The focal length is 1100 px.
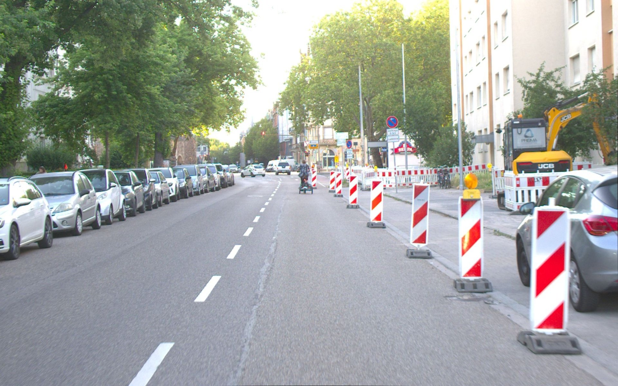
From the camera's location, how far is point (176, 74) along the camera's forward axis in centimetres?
5825

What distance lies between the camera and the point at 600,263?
36.1 ft

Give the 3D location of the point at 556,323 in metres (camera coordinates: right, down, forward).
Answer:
(2.10, 1.12, 9.31)

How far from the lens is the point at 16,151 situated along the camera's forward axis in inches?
1512

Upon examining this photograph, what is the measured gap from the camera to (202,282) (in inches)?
573

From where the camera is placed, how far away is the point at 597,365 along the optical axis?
345 inches

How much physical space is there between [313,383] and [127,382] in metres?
1.33

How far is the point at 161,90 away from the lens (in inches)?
2245

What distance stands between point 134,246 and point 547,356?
40.6 ft

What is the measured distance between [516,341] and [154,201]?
28506 millimetres

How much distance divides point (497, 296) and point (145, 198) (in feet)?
74.9

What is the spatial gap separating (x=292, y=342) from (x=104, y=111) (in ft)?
163

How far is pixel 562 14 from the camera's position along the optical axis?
174 ft

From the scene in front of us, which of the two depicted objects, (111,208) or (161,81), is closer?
(111,208)

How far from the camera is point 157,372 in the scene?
8.27 metres

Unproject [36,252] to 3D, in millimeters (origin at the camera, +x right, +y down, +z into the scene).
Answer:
(-5013, 1157, 20408)

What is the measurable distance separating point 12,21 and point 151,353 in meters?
22.1

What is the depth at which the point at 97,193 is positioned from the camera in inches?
1053

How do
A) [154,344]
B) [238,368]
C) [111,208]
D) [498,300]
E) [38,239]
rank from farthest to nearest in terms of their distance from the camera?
1. [111,208]
2. [38,239]
3. [498,300]
4. [154,344]
5. [238,368]

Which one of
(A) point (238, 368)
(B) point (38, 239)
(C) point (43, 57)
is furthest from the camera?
(C) point (43, 57)

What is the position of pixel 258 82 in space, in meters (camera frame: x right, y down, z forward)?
(-3.45, -7.53, 78.61)

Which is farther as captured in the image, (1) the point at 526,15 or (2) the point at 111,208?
(1) the point at 526,15

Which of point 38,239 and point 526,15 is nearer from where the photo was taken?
point 38,239
